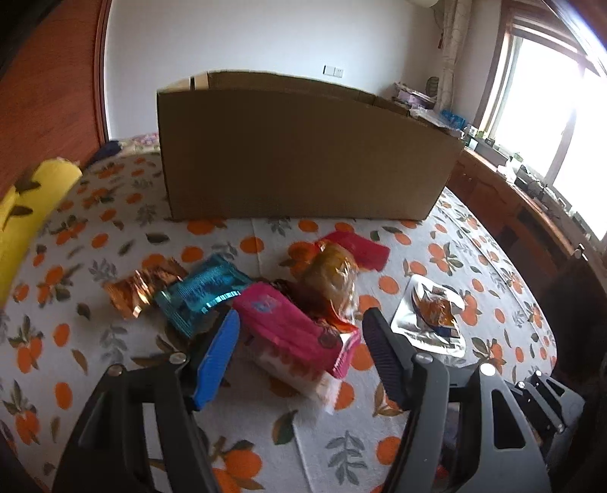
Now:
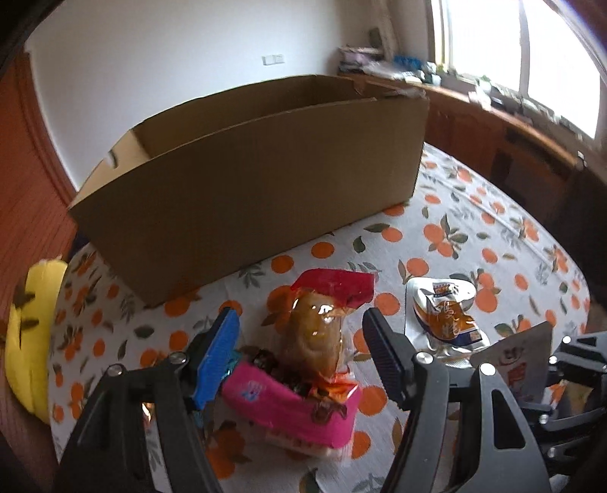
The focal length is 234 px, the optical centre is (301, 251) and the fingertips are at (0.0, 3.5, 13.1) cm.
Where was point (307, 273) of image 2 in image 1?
[332, 235]
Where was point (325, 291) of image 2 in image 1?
[348, 248]
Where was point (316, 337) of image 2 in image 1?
[337, 274]
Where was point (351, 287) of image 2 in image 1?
[369, 253]
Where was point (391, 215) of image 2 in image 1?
[405, 225]
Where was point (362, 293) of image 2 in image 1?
[376, 261]
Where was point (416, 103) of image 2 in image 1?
[455, 142]
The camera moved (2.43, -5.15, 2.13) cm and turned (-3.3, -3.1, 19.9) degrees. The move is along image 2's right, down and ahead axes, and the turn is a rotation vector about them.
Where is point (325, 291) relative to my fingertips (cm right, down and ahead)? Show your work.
In image 1: (348, 248)
Lens distortion: small
Without the rotation = (348, 248) rotated by (3.3, 3.1, -19.9) degrees = (355, 216)
Disparity in y = 216 - 291 = -75 px
Pixels from centre = 216 - 251 = -35 px
Depth = (focal length * move down - pixels from centre * move ahead) / disparity = (234 * (-5.15) - (-35) * 2.13) / (-75) = (-1205.1 - (-74.55)) / (-75) = -1130.55 / (-75) = 15.1 cm
Right of the camera = (x - centre x) * depth / focal length = (325 - 301) * 15.1 / 234 = 1.5 cm
Down from the camera = (y - centre y) * depth / focal length = (291 - 251) * 15.1 / 234 = 2.6 cm
Offset = (right, down, depth) - fingertips = (1.5, 2.6, 15.1) - (0.0, 3.5, 13.1) = (1.5, -0.9, 2.0) cm
Between the fingers? no
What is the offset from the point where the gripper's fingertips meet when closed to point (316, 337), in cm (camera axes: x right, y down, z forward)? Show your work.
In image 1: (337, 274)
Lens distortion: small
Without the rotation = (337, 274) rotated by (3.3, 3.1, -19.9) degrees = (353, 245)
Disparity in y = 245 - 337 = -92 px
Pixels from centre = 245 - 251 = -6 px
Depth = (focal length * move down - pixels from centre * move ahead) / disparity = (234 * (-5.15) - (-6) * 2.13) / (-92) = (-1205.1 - (-12.78)) / (-92) = -1192.32 / (-92) = 13.0 cm
Right of the camera ≈ 0.9 cm
Down from the camera ≈ 5.0 cm
Offset = (right, down, depth) - fingertips = (0.9, 5.0, 13.0) - (0.0, 3.5, 13.1) = (0.9, 1.5, -0.1) cm
Between the fingers? maybe
